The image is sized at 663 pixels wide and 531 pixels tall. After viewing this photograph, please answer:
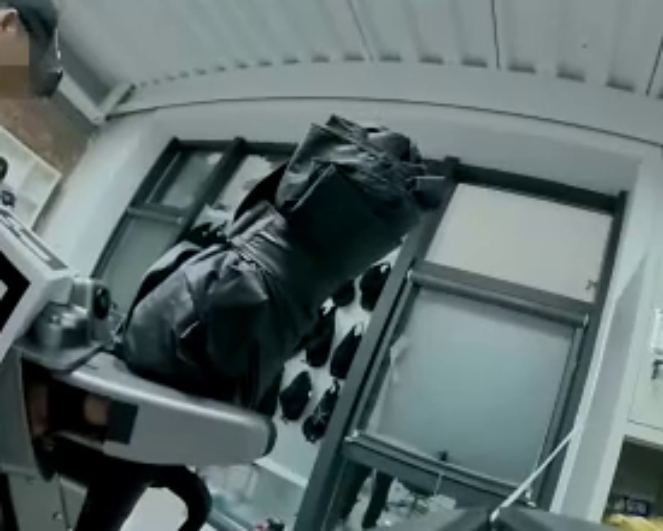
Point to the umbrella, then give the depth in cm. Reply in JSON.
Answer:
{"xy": [261, 283], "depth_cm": 18.7}

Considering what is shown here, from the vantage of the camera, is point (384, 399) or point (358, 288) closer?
point (384, 399)

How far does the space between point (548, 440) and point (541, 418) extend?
0.096 m

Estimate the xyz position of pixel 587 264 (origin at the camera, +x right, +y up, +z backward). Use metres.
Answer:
(1.138, 0.039, -1.391)

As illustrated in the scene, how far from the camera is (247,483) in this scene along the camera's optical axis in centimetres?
184.4

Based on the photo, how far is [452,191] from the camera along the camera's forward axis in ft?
6.277

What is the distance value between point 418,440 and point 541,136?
1475 millimetres

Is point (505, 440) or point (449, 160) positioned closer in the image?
point (505, 440)

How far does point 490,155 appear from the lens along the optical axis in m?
1.743

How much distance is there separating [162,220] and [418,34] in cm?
221.3

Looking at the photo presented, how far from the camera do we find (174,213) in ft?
9.495

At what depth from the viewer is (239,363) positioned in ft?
0.591

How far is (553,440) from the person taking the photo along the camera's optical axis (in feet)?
3.649

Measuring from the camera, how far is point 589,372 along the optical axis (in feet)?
3.583

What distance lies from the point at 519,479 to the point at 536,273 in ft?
3.055

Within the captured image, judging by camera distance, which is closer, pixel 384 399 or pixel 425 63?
pixel 384 399

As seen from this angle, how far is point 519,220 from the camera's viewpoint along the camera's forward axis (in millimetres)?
1664

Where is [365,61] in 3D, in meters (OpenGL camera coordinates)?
(0.122, 1.166, -2.068)
